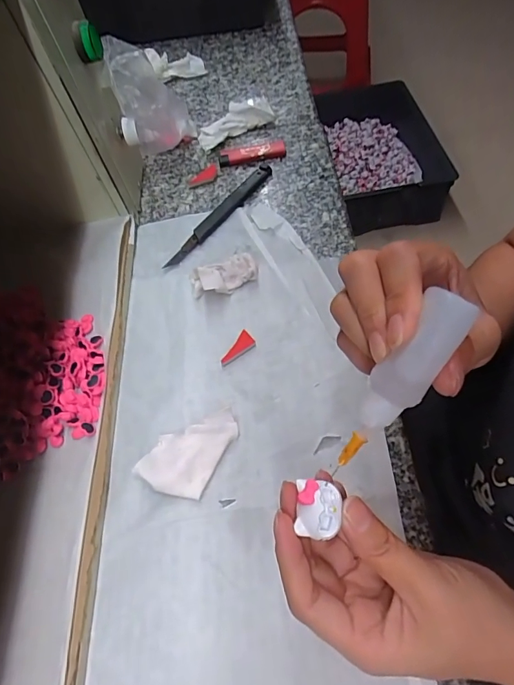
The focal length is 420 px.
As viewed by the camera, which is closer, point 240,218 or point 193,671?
point 193,671

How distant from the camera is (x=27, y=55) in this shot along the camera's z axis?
0.306 meters

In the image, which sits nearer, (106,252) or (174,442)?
(174,442)

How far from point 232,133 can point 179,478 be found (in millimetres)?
425

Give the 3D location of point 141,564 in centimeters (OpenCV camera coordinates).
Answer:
(-7.8, 14.9, 28.4)

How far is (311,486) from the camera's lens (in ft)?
0.642

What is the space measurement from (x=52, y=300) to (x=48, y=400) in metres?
0.152

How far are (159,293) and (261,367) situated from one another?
0.128 m

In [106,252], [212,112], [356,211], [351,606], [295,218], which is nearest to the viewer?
[351,606]

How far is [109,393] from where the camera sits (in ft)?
1.094

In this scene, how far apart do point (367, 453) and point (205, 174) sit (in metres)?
0.357

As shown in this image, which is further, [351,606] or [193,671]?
[193,671]

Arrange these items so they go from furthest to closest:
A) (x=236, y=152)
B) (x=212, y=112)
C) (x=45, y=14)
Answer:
(x=212, y=112)
(x=236, y=152)
(x=45, y=14)

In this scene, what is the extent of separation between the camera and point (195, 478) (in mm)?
300

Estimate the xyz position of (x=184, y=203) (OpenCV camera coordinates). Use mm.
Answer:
(-80, -154, 467)

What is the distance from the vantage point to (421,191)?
146.3 cm

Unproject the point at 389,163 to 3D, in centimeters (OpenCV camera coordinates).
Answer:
(55.4, -75.1, 177.3)

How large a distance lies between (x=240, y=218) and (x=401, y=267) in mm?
296

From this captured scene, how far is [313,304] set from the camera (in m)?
0.373

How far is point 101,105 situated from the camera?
403mm

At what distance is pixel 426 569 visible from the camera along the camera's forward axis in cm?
18.4

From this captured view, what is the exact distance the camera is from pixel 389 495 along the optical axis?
0.287m
